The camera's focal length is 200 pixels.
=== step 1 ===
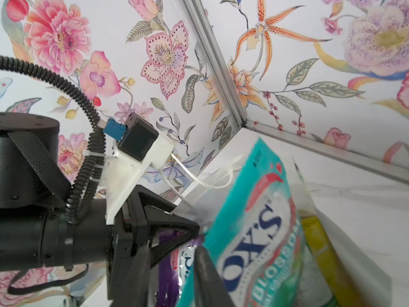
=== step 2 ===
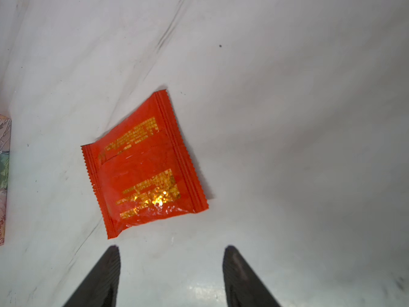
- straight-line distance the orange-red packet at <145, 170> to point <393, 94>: 136 mm
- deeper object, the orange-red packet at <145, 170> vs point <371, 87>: the orange-red packet at <145, 170>
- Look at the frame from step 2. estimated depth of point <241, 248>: 135 mm
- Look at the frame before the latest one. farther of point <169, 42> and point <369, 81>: point <169, 42>
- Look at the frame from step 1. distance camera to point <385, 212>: 413 mm
